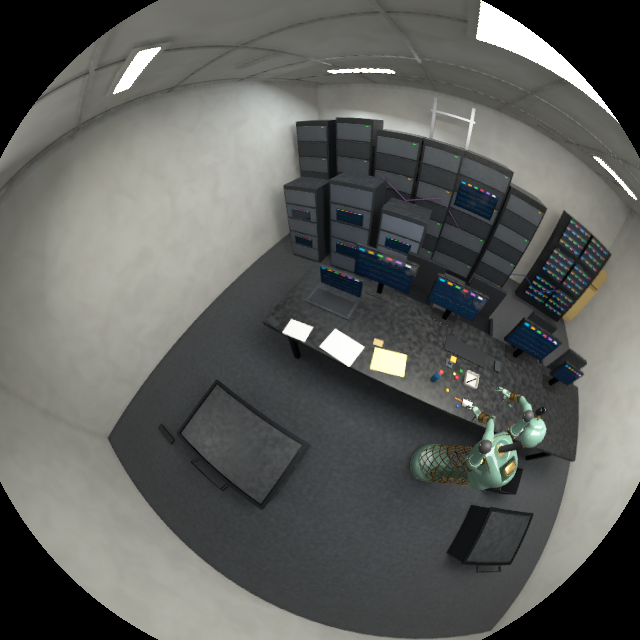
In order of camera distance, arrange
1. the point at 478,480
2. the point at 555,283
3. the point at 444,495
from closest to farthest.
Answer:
the point at 478,480
the point at 444,495
the point at 555,283

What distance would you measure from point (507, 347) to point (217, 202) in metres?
3.856

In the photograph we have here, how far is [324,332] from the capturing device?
1838 millimetres

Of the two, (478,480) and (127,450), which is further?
(127,450)

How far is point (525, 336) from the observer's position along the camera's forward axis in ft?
4.277

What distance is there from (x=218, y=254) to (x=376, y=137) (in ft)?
9.372

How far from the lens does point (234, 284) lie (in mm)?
3308

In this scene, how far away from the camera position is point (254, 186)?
277.8 centimetres

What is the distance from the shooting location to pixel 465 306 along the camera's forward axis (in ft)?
5.178

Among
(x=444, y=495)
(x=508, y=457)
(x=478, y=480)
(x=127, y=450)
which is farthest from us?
(x=127, y=450)

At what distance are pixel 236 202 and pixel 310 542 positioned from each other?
4.241 meters

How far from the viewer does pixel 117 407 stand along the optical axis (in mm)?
1899

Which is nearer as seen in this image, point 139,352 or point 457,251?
point 139,352

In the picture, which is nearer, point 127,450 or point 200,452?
point 200,452

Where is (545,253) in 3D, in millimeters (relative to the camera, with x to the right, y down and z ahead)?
(3550, -1047, 1940)

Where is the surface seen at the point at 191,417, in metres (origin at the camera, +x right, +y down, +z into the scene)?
(-1.236, 0.938, 1.677)

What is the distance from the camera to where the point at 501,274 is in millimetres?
2535

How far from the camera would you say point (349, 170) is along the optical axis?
9.474 ft

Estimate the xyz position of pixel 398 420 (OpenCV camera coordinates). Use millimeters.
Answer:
(834, 1068, 2023)

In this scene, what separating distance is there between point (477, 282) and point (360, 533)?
2.878 m

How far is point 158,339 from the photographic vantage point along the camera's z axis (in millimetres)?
2386

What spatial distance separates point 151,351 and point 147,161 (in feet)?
7.798

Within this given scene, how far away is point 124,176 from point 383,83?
398.4 cm
